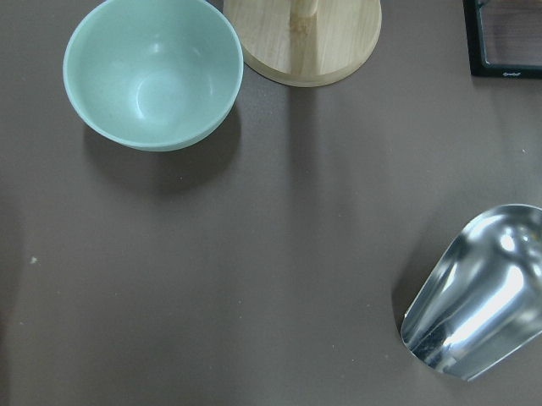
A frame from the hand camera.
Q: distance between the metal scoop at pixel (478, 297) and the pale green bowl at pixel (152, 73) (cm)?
About 33.2 cm.
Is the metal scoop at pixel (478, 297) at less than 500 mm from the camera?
Yes.
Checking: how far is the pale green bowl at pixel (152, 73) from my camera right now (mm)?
About 348 mm.
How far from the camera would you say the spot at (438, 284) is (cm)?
About 31.0 cm.
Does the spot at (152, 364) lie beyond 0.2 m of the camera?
Yes.
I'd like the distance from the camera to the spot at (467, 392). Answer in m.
About 0.315 m.
